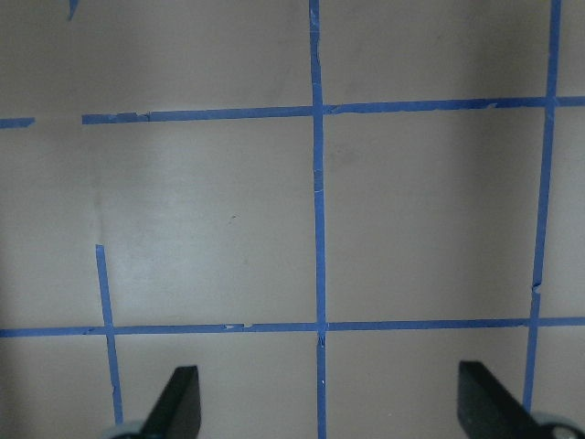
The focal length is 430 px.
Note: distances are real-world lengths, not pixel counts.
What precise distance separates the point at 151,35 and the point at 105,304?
301 mm

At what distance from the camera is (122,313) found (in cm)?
49.2

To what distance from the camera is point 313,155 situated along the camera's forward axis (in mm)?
453

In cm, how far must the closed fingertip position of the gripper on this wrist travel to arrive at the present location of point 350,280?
32.1

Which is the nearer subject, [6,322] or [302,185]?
[302,185]

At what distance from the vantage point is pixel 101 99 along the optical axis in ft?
1.470

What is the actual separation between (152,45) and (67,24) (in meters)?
0.090

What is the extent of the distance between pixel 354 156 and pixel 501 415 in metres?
0.358

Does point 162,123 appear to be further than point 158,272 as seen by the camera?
No

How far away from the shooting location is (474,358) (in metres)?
0.490

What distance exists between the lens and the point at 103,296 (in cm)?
48.9

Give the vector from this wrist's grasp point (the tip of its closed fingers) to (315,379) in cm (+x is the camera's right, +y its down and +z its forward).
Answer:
(1.3, 13.0, 34.0)

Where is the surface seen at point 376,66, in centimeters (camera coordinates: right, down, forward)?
(8.3, -15.6, 43.4)

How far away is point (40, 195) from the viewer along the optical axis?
1.539 ft

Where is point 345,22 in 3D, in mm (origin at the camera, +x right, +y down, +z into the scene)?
(51, -198, 427)

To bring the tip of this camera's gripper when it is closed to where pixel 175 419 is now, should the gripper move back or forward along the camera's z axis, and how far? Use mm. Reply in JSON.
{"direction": "back", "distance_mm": 44}

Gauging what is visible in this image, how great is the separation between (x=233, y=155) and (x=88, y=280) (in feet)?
0.729

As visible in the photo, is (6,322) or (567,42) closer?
(567,42)

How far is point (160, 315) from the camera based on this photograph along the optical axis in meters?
0.492

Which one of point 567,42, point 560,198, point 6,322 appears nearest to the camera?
point 567,42

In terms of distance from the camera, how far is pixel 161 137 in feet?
1.489

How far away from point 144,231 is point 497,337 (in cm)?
41.6

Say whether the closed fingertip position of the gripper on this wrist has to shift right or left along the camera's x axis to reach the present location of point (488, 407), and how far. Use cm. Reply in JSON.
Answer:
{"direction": "right", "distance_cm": 4.4}

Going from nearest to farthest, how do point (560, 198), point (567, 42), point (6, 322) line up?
point (567, 42), point (560, 198), point (6, 322)

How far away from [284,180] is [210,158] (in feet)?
0.272

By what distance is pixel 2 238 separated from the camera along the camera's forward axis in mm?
480

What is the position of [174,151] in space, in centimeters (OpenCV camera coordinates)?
(-12.9, -7.3, 45.6)
